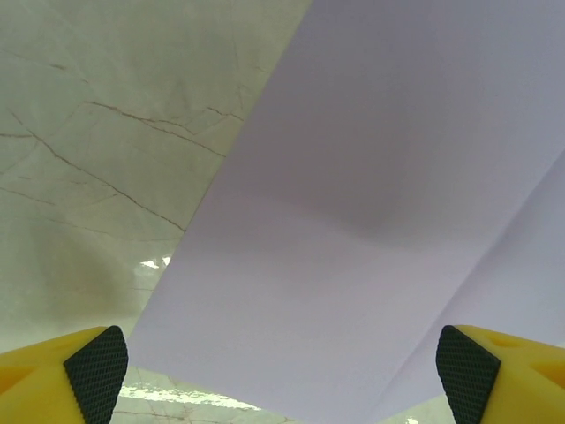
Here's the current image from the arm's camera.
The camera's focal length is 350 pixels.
farther target (the paper at <371, 204>, pixel <40, 167>) ... paper at <371, 204>
pixel <124, 288> depth (from camera) (mm) ... 100
pixel <320, 306>/pixel <52, 359> farther from lens ... pixel <320, 306>
depth at pixel <273, 199> (mm) ... 100
the paper at <371, 204> ↔ pixel <425, 148> distance (mm) ... 23
pixel <124, 288> / pixel <40, 167> distance (mm) ... 39
